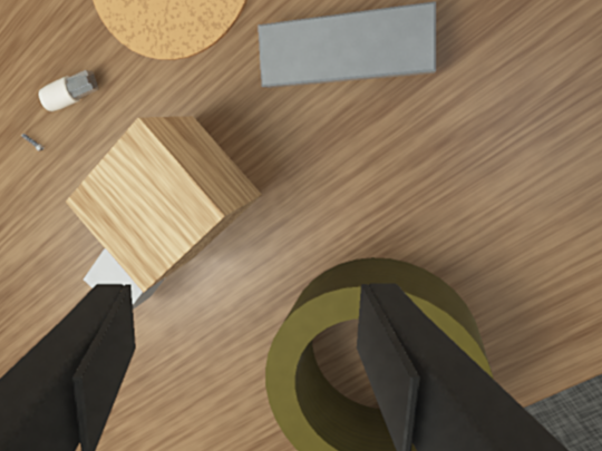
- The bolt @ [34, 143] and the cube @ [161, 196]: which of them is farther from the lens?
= bolt
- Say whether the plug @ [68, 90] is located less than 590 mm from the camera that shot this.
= yes
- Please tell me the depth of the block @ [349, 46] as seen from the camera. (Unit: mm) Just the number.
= 239
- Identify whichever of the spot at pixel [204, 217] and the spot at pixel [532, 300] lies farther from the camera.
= spot at pixel [532, 300]
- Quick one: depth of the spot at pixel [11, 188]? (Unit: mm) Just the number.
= 317
